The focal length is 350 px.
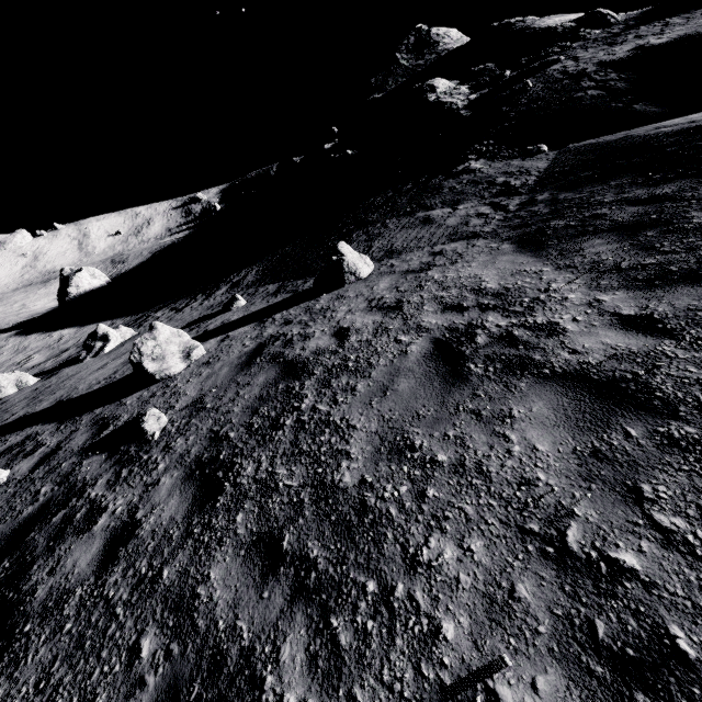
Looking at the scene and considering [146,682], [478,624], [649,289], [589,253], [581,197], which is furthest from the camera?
[581,197]

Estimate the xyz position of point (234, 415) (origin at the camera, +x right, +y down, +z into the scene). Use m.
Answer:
(-1.69, 0.93, 5.09)

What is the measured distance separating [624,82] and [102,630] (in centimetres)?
2515

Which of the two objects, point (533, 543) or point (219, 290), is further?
point (219, 290)

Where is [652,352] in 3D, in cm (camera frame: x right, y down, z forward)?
(269, 1, 314)

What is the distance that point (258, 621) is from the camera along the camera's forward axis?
7.94 feet

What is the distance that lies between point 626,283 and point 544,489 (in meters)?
3.30

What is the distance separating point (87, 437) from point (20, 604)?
360cm

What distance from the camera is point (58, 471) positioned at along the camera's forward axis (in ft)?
18.5

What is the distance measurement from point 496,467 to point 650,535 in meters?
0.94

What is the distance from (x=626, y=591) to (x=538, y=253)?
5.72 m

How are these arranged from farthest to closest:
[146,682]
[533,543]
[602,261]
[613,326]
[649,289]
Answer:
[602,261], [649,289], [613,326], [146,682], [533,543]

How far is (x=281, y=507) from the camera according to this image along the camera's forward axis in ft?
10.5

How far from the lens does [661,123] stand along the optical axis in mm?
12102

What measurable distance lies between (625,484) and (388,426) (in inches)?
75.1

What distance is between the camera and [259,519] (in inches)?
126

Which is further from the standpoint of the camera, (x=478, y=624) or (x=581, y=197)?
(x=581, y=197)

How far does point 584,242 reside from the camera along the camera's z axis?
5.83 metres

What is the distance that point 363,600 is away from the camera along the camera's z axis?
7.43ft

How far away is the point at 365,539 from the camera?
2.62m

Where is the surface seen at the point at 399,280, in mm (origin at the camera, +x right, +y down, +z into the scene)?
(1106, -1603, 7953)

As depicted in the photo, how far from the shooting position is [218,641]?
95.0 inches

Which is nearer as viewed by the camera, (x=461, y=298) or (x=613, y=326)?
(x=613, y=326)
